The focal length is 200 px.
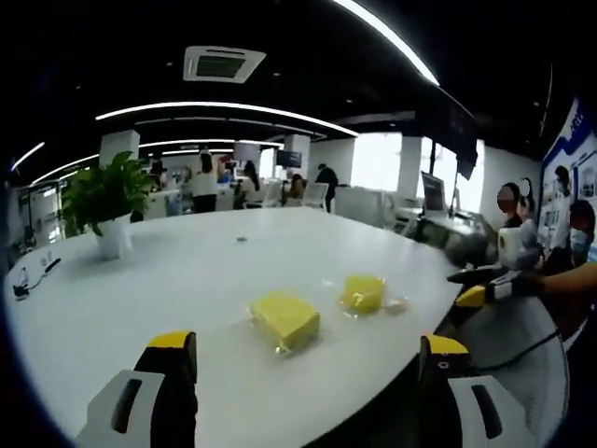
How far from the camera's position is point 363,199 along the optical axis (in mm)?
1668

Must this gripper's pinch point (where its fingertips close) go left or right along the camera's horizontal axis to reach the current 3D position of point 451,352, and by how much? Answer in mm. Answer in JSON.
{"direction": "right", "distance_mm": 77}

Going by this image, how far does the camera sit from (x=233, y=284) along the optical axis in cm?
39.2

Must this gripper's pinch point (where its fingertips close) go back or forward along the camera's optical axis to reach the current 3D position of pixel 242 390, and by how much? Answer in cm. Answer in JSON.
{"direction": "forward", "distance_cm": 4.8}

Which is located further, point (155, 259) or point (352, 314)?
point (155, 259)

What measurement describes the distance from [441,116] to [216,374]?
4.029 ft

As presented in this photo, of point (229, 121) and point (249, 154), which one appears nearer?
point (249, 154)

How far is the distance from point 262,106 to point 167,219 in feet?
12.061

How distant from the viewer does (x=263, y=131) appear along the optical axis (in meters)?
5.886

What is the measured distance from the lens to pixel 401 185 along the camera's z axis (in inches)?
176.67

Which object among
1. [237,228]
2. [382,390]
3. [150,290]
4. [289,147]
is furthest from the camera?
[289,147]

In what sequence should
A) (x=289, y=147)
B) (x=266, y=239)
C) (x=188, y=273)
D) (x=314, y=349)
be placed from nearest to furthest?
(x=314, y=349), (x=188, y=273), (x=266, y=239), (x=289, y=147)

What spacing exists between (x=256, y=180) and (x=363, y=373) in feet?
9.581

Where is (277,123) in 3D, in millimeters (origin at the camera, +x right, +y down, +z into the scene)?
(-895, -3493, 4873)

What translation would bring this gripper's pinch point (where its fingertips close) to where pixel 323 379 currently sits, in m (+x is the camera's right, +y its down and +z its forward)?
(0.021, 0.114, 0.077)

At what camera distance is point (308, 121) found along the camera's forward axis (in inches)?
187.31

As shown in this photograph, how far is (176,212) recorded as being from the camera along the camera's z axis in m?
2.745

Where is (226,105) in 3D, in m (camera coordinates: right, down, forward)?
(-1.631, -2.771, 2.930)

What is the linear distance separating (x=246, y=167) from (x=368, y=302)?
2957mm

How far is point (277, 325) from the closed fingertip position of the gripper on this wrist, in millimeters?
134

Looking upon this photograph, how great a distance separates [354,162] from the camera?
5.455 metres

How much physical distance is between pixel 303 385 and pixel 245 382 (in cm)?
6.9

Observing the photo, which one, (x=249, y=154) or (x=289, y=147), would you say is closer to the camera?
(x=249, y=154)

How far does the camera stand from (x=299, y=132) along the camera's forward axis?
575.1cm

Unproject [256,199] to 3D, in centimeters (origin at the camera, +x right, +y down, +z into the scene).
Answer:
(-79.0, -68.7, 285.1)

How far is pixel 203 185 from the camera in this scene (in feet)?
7.559

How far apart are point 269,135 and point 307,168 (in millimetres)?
1903
